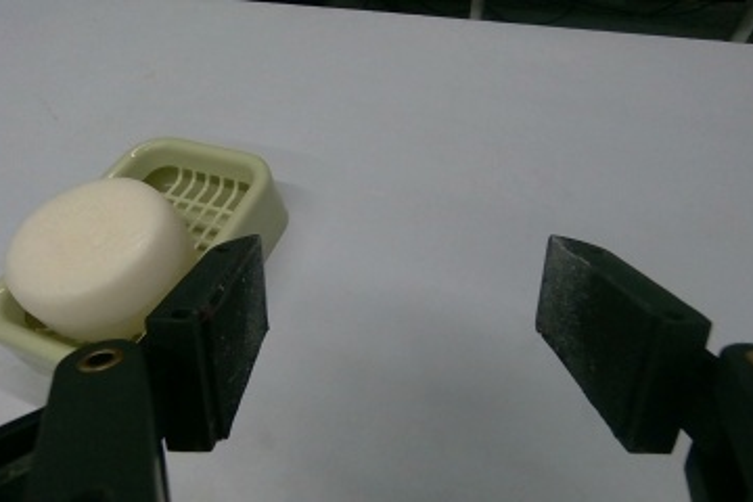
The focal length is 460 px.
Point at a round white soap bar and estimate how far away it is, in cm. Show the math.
Pixel: (99, 258)
Edges: (46, 323), (149, 189)
Apparent size = √((149 - 46)² + (323 - 189)²) = 169 px
True size ≈ 6.2 cm
Depth = focal length × true size / apparent size = 460 × 6.2 / 169 = 16.9 cm
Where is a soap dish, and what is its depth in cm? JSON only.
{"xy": [214, 180], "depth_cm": 23.7}
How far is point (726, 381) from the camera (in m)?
0.062
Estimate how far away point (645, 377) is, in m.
0.070
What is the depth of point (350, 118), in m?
0.286
